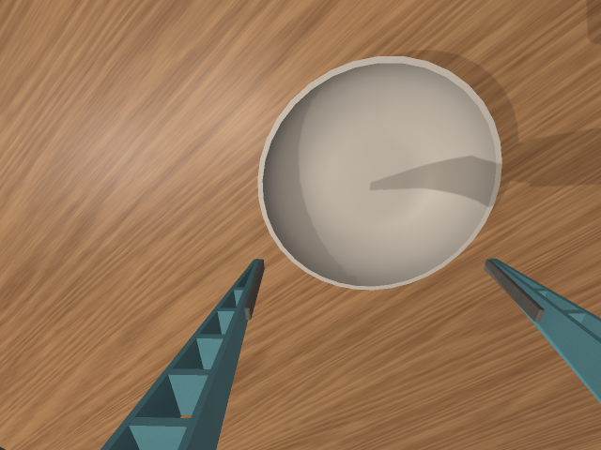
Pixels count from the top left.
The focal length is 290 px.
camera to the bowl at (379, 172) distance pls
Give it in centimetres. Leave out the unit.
19.6
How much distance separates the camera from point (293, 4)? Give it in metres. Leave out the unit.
0.165
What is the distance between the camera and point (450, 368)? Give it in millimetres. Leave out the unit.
270
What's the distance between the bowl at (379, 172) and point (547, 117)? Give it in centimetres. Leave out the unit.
10.8
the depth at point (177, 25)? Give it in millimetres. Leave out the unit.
172
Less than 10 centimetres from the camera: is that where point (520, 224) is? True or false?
false
